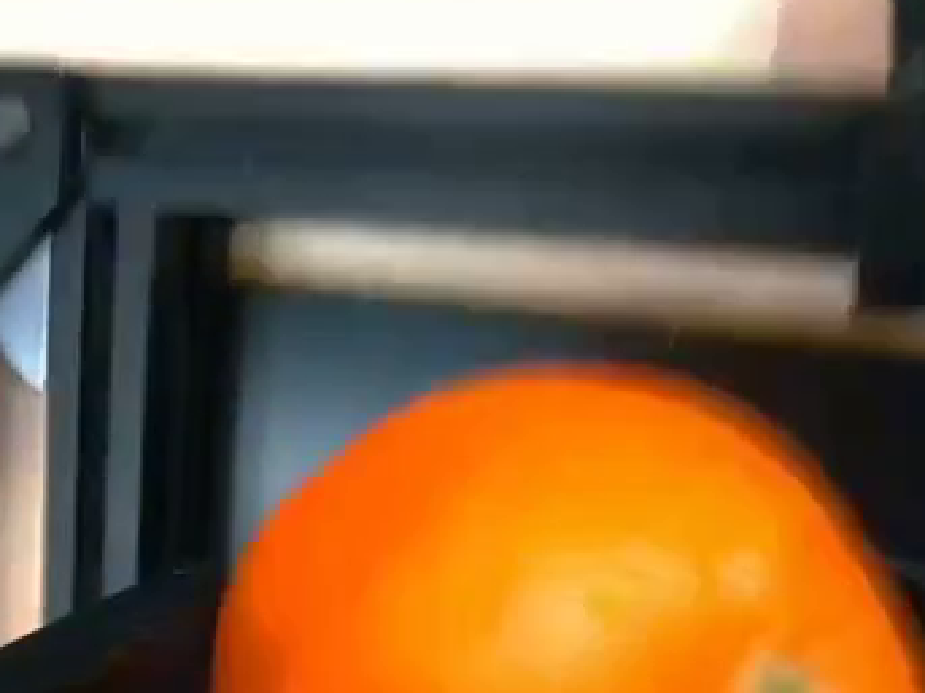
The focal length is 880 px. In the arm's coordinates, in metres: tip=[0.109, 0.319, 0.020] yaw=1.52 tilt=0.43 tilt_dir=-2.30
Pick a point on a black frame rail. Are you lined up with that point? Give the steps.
Black frame rail: at (502, 146)
Spot straight below the gripper: (561, 604)
Offset right in the image: about -0.008 m
Offset up in the image: about 0.058 m
Image right, in the arm's axes = (cos(yaw), sin(yaw)) = (cos(1.52), sin(1.52)) = (0.051, 0.999)
Image up, in the arm's axes = (-sin(yaw), cos(yaw)) = (-0.999, 0.051)
Move = offset right * image right + offset up * image up = -0.008 * (0.051, 0.999) + 0.058 * (-0.999, 0.051) = (-0.058, -0.005) m
New position = tip + move = (0.109, 0.319) + (-0.058, -0.005) = (0.051, 0.314) m
Length of the move = sqrt((-0.058)^2 + (-0.005)^2) = 0.058 m
Lined up (within 0.02 m)? 0.058 >= 0.02, so no
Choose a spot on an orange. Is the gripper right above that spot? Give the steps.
Orange: at (573, 645)
Spot straight below the gripper: (561, 604)
Offset right in the image: about 0.010 m
Offset up in the image: about 0.005 m (measured parallel to the ground, though from here the point appears below the landing spot)
Image right, in the arm's axes = (cos(yaw), sin(yaw)) = (cos(1.52), sin(1.52)) = (0.051, 0.999)
Image up, in the arm's axes = (-sin(yaw), cos(yaw)) = (-0.999, 0.051)
Move = offset right * image right + offset up * image up = 0.010 * (0.051, 0.999) + 0.005 * (-0.999, 0.051) = (-0.004, 0.010) m
New position = tip + move = (0.109, 0.319) + (-0.004, 0.010) = (0.105, 0.329) m
Length of the move = sqrt((-0.004)^2 + 0.010^2) = 0.011 m
Lined up (within 0.02 m)? 0.011 < 0.02, so yes
